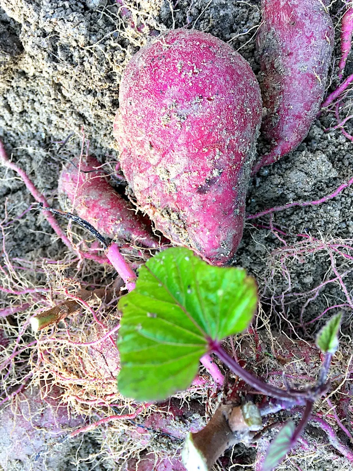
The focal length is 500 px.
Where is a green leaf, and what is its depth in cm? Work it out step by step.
Position in the image: (178, 320)
Endpoints: (120, 391), (220, 268)
Size in the image = √((220 - 120)² + (391 - 268)²) = 159 px
Real size ≈ 7.8 cm
Distance = focal length · real size / size in the image = 500 · 7.8 / 159 = 24.5 cm
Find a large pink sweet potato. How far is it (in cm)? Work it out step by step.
Position in the image: (191, 138)
Endpoints: (179, 29), (208, 259)
Size in the image = √((208 - 179)² + (259 - 29)²) = 232 px
Real size ≈ 15.6 cm
Distance = focal length · real size / size in the image = 500 · 15.6 / 232 = 33.6 cm
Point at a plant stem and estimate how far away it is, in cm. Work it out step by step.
Position in the image: (256, 381)
Endpoints: (209, 346), (302, 404)
Size in the image = √((302 - 209)² + (404 - 346)²) = 110 px
Real size ≈ 5.1 cm
Distance = focal length · real size / size in the image = 500 · 5.1 / 110 = 23.2 cm
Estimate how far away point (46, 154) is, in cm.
43.2
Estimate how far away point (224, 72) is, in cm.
32.6
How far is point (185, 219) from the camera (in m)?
0.35
